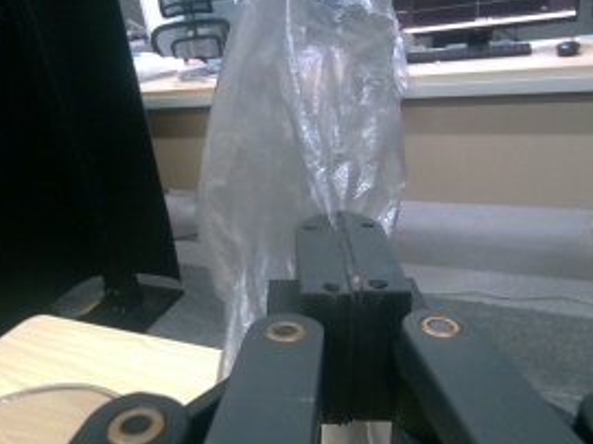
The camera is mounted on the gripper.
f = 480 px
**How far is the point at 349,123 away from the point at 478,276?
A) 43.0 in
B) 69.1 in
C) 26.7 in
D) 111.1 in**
B) 69.1 in

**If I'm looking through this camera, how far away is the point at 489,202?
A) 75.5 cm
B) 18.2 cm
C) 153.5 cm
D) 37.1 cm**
C) 153.5 cm

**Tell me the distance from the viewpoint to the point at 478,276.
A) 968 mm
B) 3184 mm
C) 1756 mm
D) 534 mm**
C) 1756 mm

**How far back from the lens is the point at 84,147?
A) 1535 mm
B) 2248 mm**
A) 1535 mm

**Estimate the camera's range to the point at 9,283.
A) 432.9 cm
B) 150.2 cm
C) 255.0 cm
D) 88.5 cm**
B) 150.2 cm

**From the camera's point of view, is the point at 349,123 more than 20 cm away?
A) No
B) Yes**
A) No

